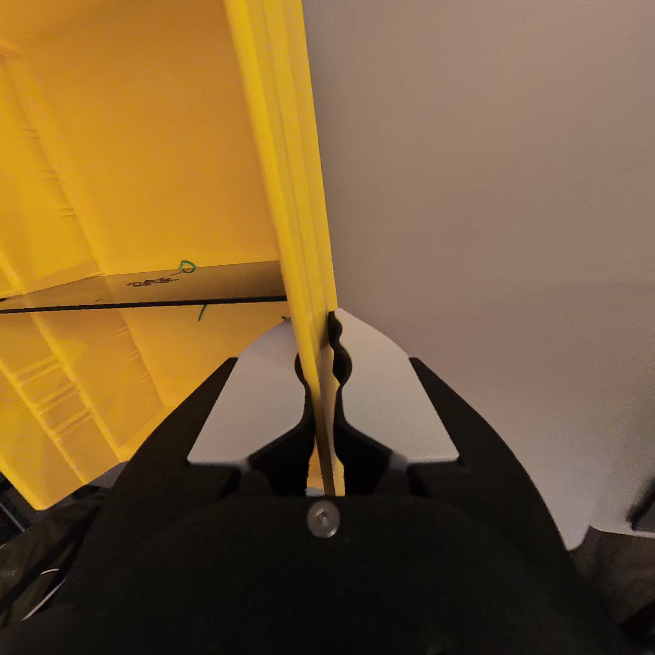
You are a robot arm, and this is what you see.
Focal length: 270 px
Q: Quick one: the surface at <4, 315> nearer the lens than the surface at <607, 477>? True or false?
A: true
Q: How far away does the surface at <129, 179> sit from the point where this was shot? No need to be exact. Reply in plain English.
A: Roughly 17 cm.
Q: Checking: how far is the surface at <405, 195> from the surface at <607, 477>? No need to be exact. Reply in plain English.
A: That's roughly 30 cm.
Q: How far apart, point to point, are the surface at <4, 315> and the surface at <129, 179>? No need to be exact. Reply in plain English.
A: Around 11 cm, point to point.
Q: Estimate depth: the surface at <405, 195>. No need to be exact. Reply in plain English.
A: Roughly 18 cm from the viewpoint.
